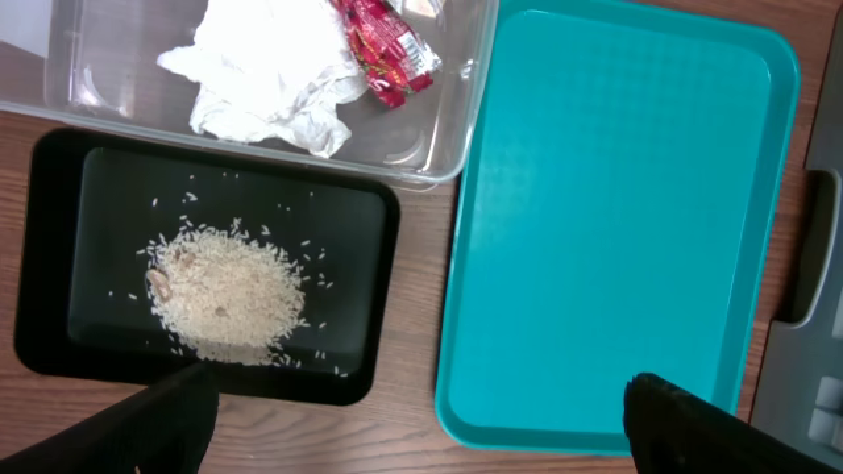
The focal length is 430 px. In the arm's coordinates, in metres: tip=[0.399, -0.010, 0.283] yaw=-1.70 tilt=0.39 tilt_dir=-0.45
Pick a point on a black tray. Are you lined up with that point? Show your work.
Black tray: at (88, 333)
Going straight down, the gripper lands at: (379, 249)
Error right in the image ≈ -0.246 m
Error up in the image ≈ -0.073 m
Image right, in the arm's axes = (cos(yaw), sin(yaw)) = (cos(-1.70), sin(-1.70)) = (-0.129, -0.992)
Image up, in the arm's axes = (-sin(yaw), cos(yaw)) = (0.992, -0.129)
Move = error right × image right + error up × image up = -0.246 × (-0.129, -0.992) + (-0.073) × (0.992, -0.129) = (-0.041, 0.253) m
New position = tip + move = (0.399, -0.010) + (-0.041, 0.253) = (0.358, 0.243) m
Distance to move = √((-0.041)² + 0.253²) = 0.256 m
Lined up (within 0.02 m)? 0.256 ≥ 0.02, so no
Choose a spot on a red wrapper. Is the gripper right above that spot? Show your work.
Red wrapper: at (399, 61)
Going straight down, the gripper lands at: (379, 249)
Error right in the image ≈ 0.015 m
Error up in the image ≈ 0.154 m
Image right, in the arm's axes = (cos(yaw), sin(yaw)) = (cos(-1.70), sin(-1.70)) = (-0.129, -0.992)
Image up, in the arm's axes = (-sin(yaw), cos(yaw)) = (0.992, -0.129)
Move = error right × image right + error up × image up = 0.015 × (-0.129, -0.992) + 0.154 × (0.992, -0.129) = (0.151, -0.035) m
New position = tip + move = (0.399, -0.010) + (0.151, -0.035) = (0.550, -0.045) m
Distance to move = √(0.151² + (-0.035)²) = 0.155 m
Lined up (within 0.02 m)? 0.155 ≥ 0.02, so no
